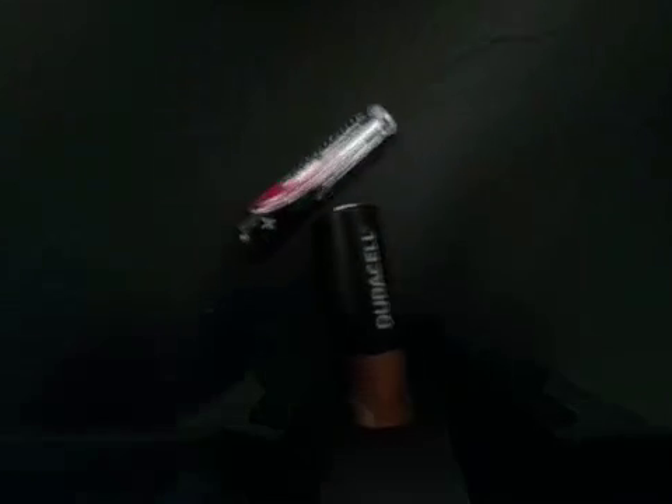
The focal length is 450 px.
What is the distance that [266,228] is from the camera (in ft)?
0.343

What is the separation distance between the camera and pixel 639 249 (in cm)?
11.6

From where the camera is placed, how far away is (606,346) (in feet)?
0.376

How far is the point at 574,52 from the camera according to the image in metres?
0.116

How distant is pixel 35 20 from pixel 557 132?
0.419ft

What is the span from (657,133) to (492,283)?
60 mm

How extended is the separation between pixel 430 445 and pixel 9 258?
0.351 feet

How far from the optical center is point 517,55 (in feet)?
0.376

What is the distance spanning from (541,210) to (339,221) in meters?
0.052

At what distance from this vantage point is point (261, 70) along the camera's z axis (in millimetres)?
108

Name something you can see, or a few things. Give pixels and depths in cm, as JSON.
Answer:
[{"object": "battery", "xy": [370, 329], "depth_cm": 10.2}]

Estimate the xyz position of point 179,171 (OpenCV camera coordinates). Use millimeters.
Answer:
(-36, -19, 105)

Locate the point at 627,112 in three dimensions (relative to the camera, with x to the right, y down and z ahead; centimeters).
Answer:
(7.6, -3.6, 11.7)

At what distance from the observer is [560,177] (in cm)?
11.5

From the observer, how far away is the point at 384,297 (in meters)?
0.103
